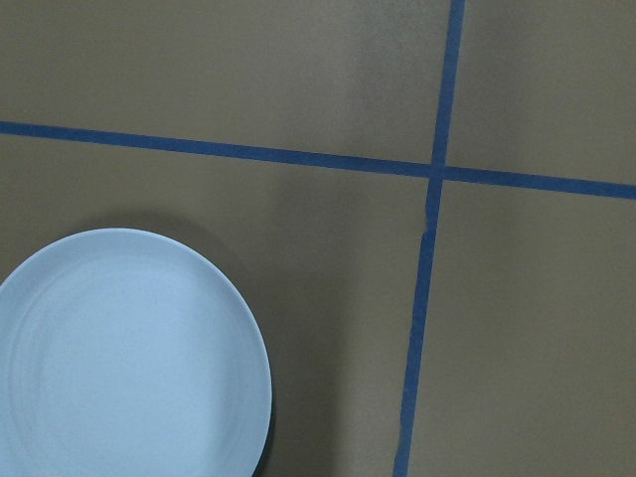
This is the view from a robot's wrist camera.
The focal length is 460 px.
Operator: What distance is the point at [532, 193] from the camera at (cm)? Reply in plain English.
Robot: The distance from the camera to the point at [532, 193] is 33.0 cm.
Operator: Find the real distance, not the image one, between the point at [496, 420] and the point at [237, 164]. (Unit: cm) Reply in plain English.
Robot: Measured point to point, the point at [496, 420] and the point at [237, 164] are 26.5 cm apart.
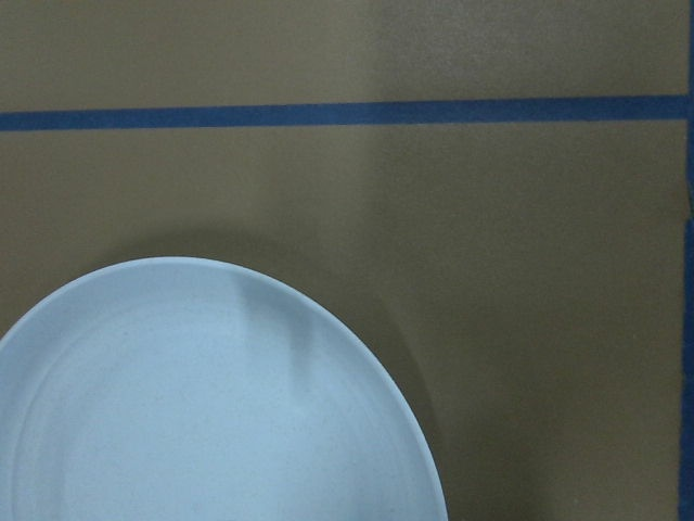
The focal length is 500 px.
Operator: What distance is the point at [65, 456] from the camera at (cm)? Reply in plain English.
Robot: The distance from the camera to the point at [65, 456] is 24.0 cm.
Operator: Find the real distance, not the image one, between the point at [150, 404] and the point at [157, 206]. (Unit: cm) Reply in plain English.
Robot: Measured point to point, the point at [150, 404] and the point at [157, 206] are 9.4 cm apart.
